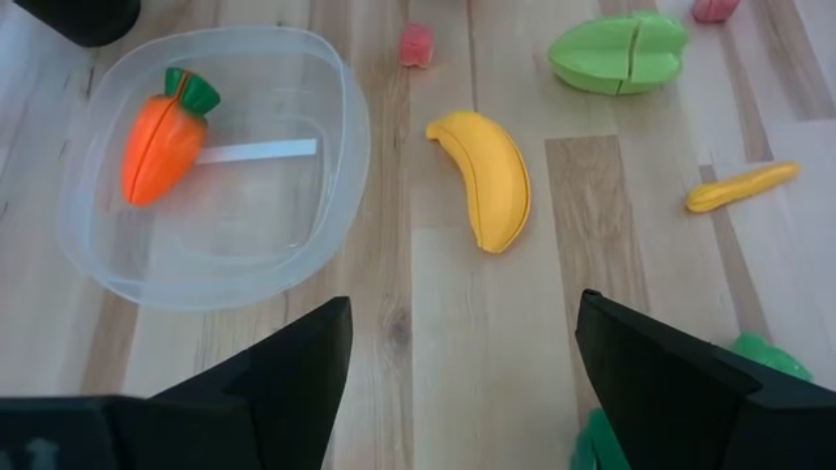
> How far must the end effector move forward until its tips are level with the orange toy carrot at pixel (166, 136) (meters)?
Roughly 0.167 m.
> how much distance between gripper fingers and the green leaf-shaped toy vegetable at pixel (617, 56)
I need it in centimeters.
Roughly 21.6 cm.
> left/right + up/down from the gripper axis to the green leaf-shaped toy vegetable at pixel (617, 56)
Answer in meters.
Right by 0.105 m; up by 0.072 m.
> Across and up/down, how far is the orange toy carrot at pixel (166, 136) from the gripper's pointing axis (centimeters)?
Left by 16.8 cm; up by 2.7 cm.
